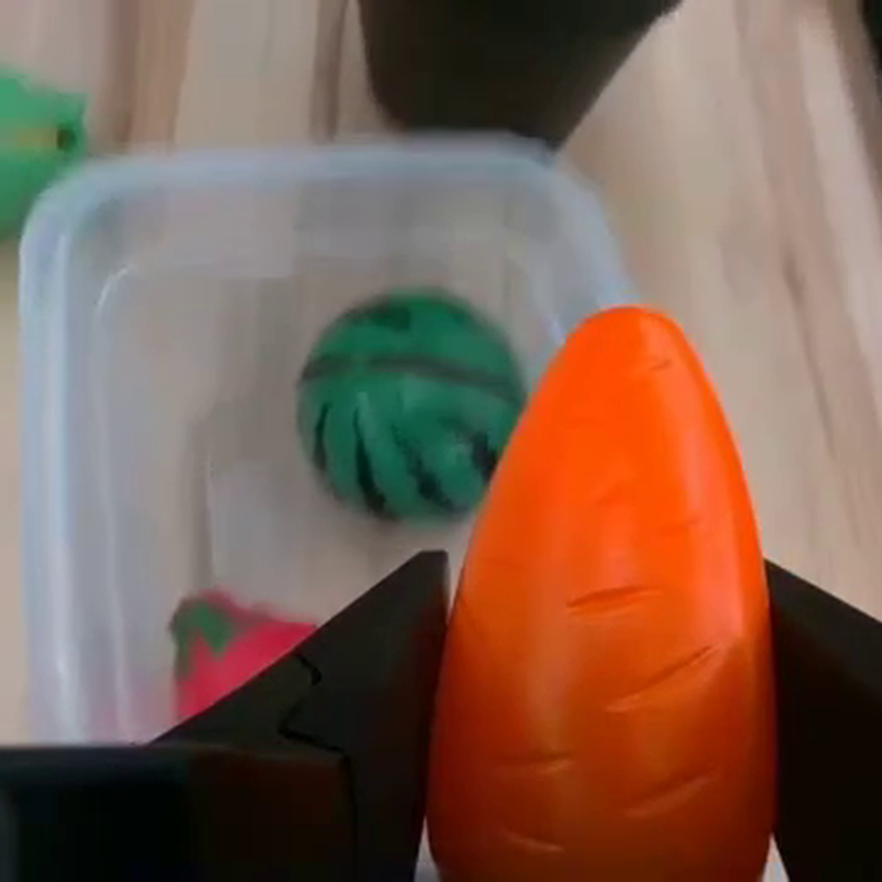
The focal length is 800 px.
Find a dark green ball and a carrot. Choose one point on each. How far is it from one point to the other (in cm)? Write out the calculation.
Dark green ball: at (410, 380), depth ≈ 18.6 cm
Carrot: at (606, 719), depth ≈ 7.5 cm
Difference in the image plane ≈ 5.3 cm
Depth difference = 18.6 - 7.5 = 11.1 cm
Total distance = √(difference in the image plane² + depth difference²) = √(5.3² + 11.1²) = 12.3 cm
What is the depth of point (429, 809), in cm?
8.3
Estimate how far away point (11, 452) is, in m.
0.218
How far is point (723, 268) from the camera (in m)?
0.304
